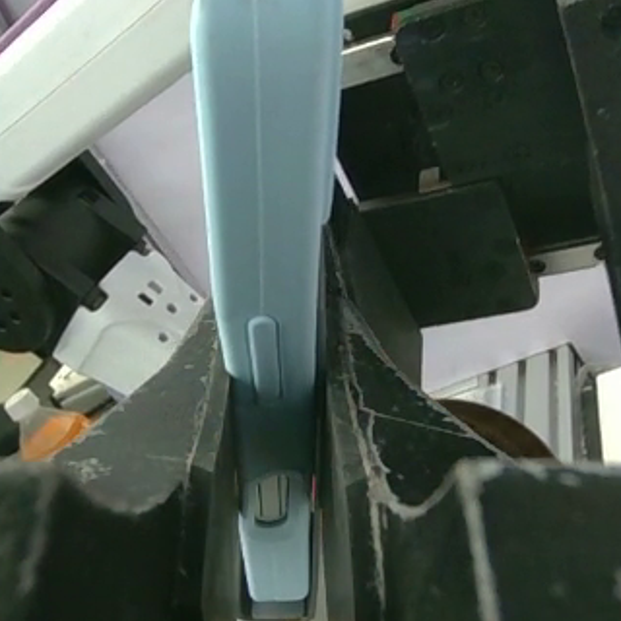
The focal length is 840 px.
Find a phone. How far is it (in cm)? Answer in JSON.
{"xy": [261, 136], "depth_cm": 8.0}
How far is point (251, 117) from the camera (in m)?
0.079
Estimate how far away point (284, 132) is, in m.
0.080
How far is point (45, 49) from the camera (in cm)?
34.0
